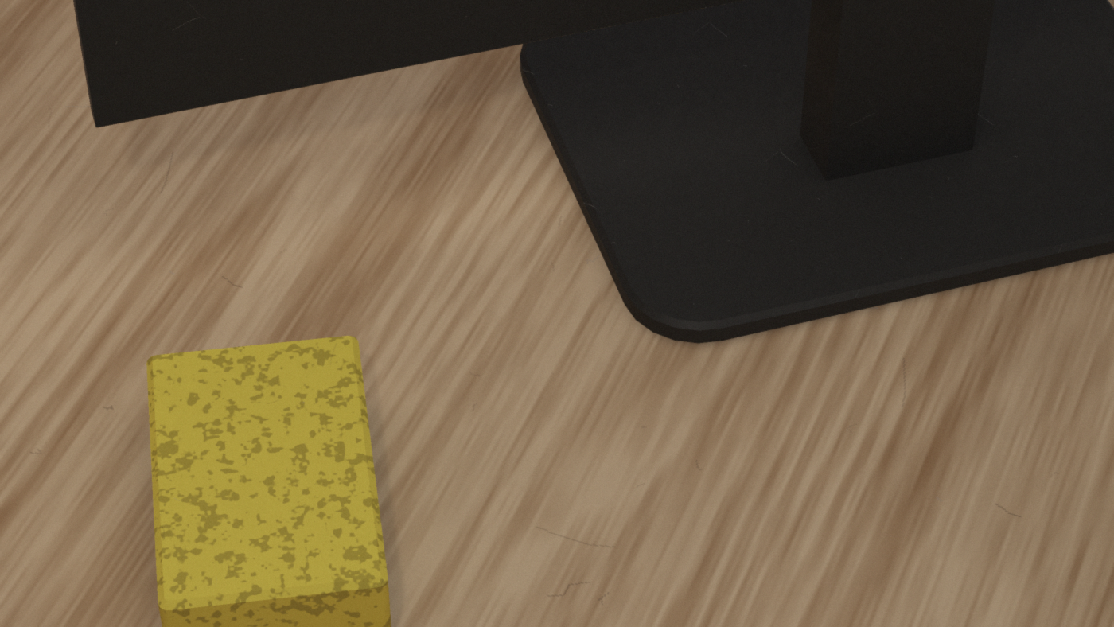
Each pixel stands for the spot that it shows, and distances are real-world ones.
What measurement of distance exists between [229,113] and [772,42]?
7.83 inches

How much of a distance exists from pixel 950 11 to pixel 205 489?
294 millimetres

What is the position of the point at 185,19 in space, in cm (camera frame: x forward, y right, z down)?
(82.8, -11.5, -9.1)

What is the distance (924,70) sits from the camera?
2.960ft

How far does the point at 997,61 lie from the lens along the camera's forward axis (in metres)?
0.970

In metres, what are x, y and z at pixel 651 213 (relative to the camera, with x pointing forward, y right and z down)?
(0.914, 0.032, -0.034)

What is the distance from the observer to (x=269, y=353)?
835 mm

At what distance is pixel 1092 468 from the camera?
0.847m

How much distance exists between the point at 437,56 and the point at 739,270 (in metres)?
0.124

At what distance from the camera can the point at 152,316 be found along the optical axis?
0.894 metres

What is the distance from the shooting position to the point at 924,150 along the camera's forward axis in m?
0.930

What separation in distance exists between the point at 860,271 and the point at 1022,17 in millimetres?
151

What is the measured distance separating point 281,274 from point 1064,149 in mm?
276

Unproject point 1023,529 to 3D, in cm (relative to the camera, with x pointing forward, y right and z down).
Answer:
(82.9, 14.5, 6.7)

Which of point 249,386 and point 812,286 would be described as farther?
point 812,286

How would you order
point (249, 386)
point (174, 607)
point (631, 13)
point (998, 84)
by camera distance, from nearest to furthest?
point (174, 607) < point (249, 386) < point (631, 13) < point (998, 84)

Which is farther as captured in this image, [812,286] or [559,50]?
[559,50]

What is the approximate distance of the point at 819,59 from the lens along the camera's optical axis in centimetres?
90.4

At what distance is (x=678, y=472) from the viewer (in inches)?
33.28

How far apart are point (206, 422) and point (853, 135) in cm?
24.9

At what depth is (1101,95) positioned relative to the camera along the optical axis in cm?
95.7

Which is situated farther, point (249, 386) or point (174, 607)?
point (249, 386)

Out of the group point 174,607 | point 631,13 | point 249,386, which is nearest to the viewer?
point 174,607
